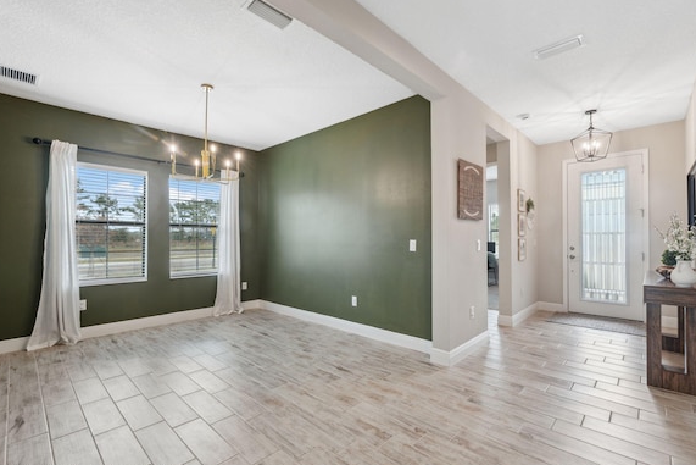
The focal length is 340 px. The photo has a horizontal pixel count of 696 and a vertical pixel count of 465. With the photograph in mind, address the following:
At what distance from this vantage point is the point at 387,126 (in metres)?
4.11

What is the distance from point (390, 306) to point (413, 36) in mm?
2777

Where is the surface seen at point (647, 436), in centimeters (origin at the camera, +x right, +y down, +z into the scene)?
(187, 127, 207)

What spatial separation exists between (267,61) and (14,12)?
1760 millimetres

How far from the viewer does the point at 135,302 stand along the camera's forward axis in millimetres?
4623

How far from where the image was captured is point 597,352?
3.55 metres

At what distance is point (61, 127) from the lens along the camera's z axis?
4.13 m

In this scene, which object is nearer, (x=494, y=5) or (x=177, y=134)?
(x=494, y=5)

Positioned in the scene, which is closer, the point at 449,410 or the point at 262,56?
the point at 449,410

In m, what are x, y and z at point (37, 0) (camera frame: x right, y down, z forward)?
(-2.10, -1.56, 2.33)

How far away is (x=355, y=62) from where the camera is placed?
305 cm

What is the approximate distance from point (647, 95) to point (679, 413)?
10.5 feet

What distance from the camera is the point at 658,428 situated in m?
2.14

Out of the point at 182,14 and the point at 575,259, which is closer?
the point at 182,14

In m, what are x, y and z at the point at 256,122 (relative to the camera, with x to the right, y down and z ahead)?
(-1.24, -1.49, 4.65)

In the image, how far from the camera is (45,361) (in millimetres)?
3414

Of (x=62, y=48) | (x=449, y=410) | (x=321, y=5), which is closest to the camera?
(x=321, y=5)

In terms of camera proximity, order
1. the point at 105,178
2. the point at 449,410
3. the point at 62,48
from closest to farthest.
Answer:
1. the point at 449,410
2. the point at 62,48
3. the point at 105,178

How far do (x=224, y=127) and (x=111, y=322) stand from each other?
118 inches

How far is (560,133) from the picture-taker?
16.4ft

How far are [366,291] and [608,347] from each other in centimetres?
278

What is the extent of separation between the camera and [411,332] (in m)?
3.81

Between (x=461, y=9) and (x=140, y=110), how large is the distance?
3828mm
